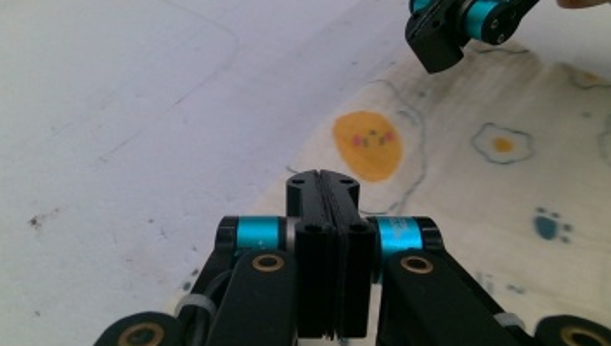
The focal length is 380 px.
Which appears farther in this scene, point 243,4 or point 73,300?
point 243,4

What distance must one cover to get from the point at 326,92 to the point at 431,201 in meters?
0.089

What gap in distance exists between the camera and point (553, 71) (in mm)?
245

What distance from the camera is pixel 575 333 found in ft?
0.192

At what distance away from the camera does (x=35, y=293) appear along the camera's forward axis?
0.142 meters

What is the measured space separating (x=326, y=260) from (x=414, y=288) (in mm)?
20

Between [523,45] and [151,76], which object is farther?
[523,45]

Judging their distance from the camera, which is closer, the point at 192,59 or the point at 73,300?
the point at 73,300

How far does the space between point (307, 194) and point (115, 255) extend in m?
0.106

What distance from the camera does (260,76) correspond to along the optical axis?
23.1 centimetres

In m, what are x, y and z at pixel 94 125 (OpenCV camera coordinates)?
(-0.115, -0.026, 0.198)

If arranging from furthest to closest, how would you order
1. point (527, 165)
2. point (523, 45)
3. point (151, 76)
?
point (523, 45) → point (151, 76) → point (527, 165)

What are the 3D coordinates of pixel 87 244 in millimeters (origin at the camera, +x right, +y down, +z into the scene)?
(-95, 31, 156)

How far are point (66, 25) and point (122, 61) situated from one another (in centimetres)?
6.4

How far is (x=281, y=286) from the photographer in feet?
0.213

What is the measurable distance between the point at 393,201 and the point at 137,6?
0.770 ft

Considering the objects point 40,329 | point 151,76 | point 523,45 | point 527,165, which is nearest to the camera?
point 40,329

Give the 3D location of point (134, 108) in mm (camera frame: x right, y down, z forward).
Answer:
(-97, -37, 208)

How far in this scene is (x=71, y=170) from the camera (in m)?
0.179

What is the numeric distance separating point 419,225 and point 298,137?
123mm

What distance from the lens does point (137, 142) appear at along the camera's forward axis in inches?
7.59

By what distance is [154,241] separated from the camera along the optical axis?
0.522 feet

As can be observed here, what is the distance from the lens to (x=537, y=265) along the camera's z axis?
16.5cm
